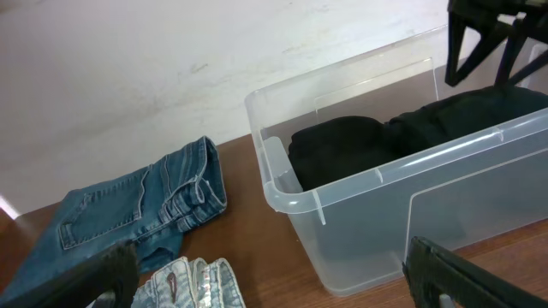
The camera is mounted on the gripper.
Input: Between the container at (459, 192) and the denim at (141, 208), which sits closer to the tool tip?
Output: The container is the closer one.
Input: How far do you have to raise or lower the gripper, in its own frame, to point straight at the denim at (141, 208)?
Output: The gripper should go 17.8 cm down.
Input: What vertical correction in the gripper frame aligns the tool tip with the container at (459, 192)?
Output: Move the gripper 4.5 cm down.
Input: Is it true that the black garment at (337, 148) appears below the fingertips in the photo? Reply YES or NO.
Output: NO.
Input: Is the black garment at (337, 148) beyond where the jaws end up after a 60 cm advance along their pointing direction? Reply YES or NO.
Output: NO.
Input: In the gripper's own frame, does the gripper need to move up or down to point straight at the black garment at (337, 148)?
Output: You'd move down.
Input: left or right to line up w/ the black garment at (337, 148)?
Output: Pretty sure it's right.
